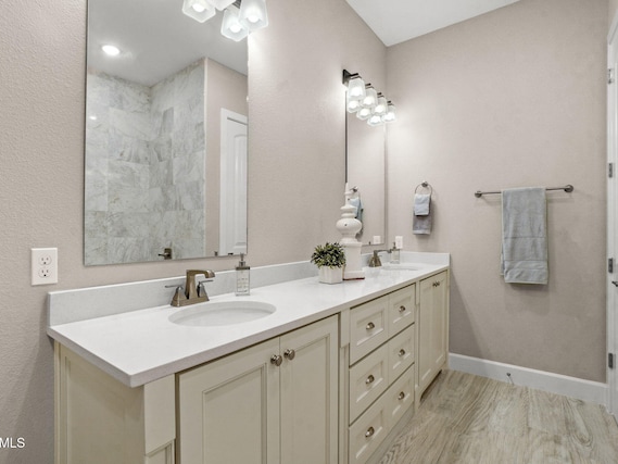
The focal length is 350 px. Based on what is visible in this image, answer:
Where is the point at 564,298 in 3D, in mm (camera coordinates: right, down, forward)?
(1669, 434, 2351)

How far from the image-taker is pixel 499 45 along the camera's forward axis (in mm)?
2580

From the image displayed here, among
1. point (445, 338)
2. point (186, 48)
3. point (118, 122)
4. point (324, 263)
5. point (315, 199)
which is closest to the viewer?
point (118, 122)

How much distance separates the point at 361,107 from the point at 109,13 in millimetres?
1706

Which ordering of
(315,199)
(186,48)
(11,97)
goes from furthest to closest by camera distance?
(315,199), (186,48), (11,97)

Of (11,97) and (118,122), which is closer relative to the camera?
(11,97)

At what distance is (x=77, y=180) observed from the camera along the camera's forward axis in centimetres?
108

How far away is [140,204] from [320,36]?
1.63 metres

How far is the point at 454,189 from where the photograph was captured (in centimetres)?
272

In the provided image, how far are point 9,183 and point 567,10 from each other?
3170 mm

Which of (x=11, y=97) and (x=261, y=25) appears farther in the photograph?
(x=261, y=25)

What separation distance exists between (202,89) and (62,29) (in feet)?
1.65

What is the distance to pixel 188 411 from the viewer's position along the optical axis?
77cm

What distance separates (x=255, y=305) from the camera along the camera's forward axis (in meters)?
1.34

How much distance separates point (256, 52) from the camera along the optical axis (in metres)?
1.71

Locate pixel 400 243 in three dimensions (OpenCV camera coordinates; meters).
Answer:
(0.75, 0.10, 2.93)

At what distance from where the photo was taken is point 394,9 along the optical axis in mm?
2566

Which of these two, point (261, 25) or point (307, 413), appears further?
point (261, 25)

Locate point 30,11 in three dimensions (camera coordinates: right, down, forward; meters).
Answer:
(-0.81, -0.64, 0.98)

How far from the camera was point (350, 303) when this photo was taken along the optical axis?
1337mm

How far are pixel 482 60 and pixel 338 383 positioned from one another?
257 centimetres

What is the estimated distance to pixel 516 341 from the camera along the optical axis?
2.50 meters

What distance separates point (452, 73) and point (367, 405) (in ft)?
8.21
